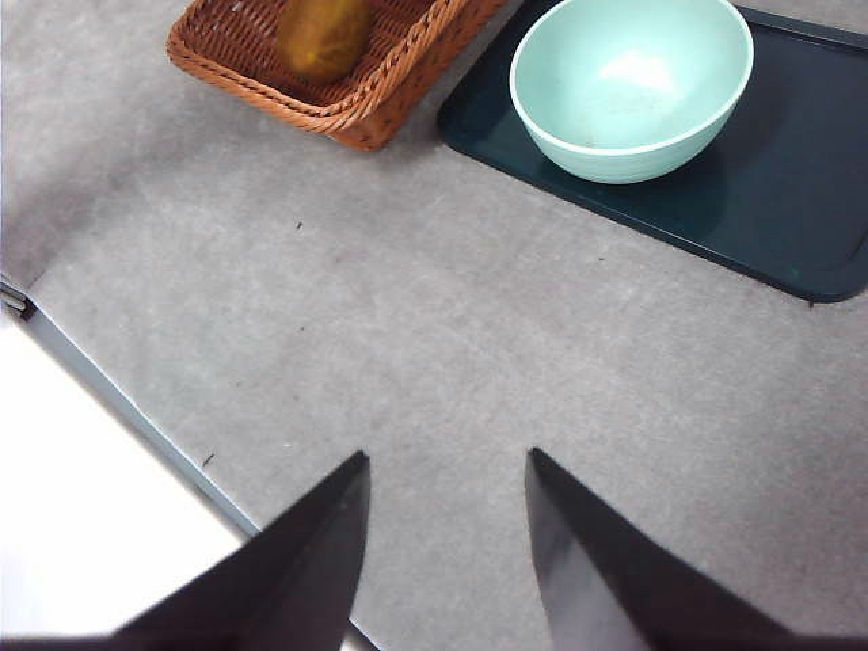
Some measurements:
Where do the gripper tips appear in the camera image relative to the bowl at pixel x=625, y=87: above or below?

below

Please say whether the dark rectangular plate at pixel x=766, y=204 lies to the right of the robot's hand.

yes

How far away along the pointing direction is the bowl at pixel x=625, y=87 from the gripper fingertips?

roughly 0.293 m

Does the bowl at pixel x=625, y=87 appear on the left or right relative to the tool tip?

right

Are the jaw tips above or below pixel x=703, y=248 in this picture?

below

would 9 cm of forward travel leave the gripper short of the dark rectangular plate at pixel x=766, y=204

yes

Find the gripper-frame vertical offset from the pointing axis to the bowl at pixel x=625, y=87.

up by 0.071 m

